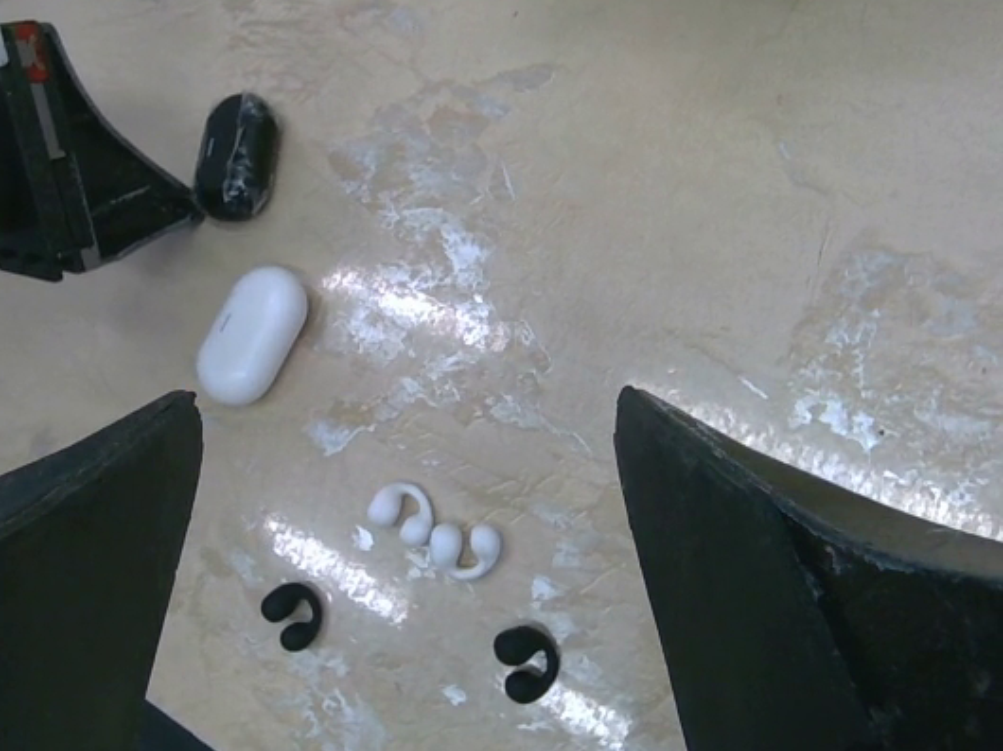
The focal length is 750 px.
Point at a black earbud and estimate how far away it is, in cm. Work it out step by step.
Position in the image: (521, 644)
Opposite edges: (518, 626), (540, 696)
Size in the image = sqrt((540 - 518)**2 + (696 - 626)**2) = 73 px
Actual size ~ 2.6 cm
Depth = focal length * actual size / size in the image = 750 * 2.6 / 73 = 26.7 cm
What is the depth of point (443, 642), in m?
0.29
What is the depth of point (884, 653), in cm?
6.4
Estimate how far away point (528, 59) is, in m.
0.35
